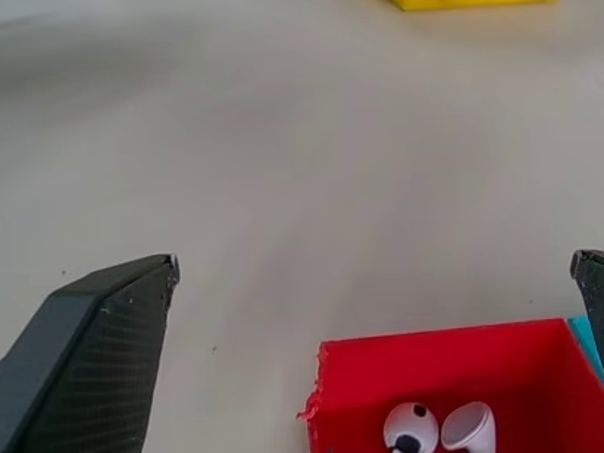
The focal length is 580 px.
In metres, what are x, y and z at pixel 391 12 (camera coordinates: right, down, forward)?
(0.066, -0.158, 0.429)

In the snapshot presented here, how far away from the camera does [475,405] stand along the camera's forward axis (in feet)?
0.56

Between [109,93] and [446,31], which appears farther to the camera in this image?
[446,31]

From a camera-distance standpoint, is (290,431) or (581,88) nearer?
(290,431)

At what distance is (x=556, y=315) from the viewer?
0.21 m

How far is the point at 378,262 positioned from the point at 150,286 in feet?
0.47

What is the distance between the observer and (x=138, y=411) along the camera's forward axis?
0.08 m

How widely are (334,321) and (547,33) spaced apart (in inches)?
12.92

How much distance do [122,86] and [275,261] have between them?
0.16m

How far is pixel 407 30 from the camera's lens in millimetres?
406

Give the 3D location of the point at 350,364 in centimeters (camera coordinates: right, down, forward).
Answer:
(1.4, 4.0, 16.6)

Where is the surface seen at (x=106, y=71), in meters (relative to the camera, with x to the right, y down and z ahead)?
(-0.109, -0.087, 0.336)

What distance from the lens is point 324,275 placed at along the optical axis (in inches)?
8.71

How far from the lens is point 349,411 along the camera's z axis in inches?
6.92

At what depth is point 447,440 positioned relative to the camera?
0.16 meters

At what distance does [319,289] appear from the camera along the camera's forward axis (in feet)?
0.71

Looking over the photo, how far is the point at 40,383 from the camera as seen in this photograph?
0.206 feet

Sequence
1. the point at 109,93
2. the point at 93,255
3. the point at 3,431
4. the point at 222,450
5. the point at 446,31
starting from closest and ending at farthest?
the point at 3,431 → the point at 222,450 → the point at 93,255 → the point at 109,93 → the point at 446,31

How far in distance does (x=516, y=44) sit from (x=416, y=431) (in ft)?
1.06

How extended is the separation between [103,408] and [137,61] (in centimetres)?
30.6

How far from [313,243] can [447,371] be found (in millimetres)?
84

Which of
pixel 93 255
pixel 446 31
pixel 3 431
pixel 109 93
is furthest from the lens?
pixel 446 31

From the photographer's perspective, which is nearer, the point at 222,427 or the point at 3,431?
the point at 3,431
